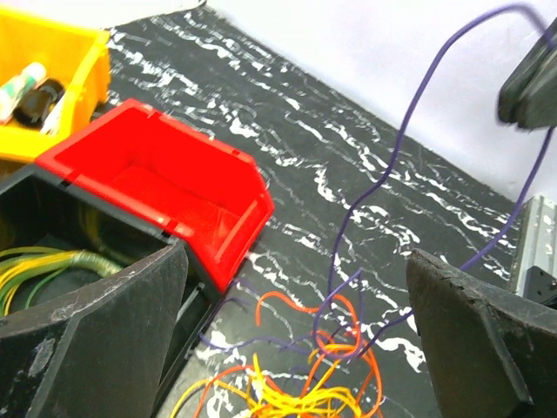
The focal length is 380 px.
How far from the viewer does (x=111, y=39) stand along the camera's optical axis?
1.937 feet

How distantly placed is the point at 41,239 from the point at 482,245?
527 millimetres

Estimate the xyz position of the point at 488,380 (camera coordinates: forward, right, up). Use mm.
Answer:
(82, 48, -39)

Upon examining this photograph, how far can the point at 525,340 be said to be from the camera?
69mm

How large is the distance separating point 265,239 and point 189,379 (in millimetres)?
163

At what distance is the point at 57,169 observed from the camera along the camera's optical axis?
306 millimetres

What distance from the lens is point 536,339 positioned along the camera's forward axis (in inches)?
2.57

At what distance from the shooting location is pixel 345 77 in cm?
71.0

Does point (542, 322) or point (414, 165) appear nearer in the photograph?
point (542, 322)

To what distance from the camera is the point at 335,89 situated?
2.241ft

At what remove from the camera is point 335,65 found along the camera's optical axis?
2.328 feet

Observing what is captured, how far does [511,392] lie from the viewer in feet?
0.238

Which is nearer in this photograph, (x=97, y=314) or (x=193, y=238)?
(x=97, y=314)

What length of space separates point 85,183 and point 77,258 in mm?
72

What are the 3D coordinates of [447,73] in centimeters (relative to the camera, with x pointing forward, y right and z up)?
(60.5, 28.0, 22.4)

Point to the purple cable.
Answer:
(390,165)

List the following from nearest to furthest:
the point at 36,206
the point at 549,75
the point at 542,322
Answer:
the point at 542,322 < the point at 549,75 < the point at 36,206

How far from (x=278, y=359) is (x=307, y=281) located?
0.295 ft
